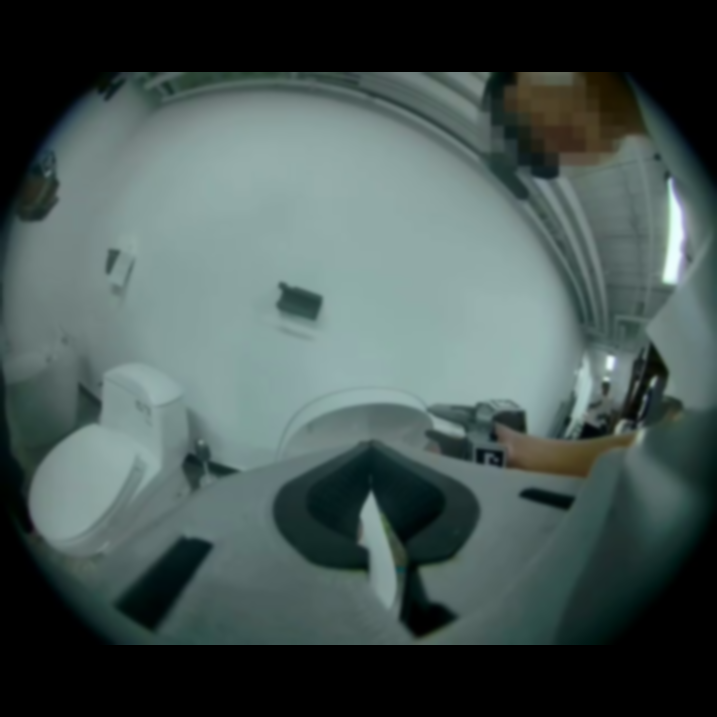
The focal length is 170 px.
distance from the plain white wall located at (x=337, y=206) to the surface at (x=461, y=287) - 28.6 inches
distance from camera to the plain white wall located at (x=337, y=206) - 23.1 inches
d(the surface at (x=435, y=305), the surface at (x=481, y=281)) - 14.9 inches
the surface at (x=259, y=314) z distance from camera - 24.4 inches
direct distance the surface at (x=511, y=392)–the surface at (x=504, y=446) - 55.3 inches
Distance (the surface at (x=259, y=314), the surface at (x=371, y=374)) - 22.0 inches
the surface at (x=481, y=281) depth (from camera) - 32.4 inches
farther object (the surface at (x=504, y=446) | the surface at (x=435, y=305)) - The surface at (x=435, y=305)
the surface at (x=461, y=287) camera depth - 31.4 inches
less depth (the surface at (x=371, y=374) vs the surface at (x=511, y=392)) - The surface at (x=371, y=374)
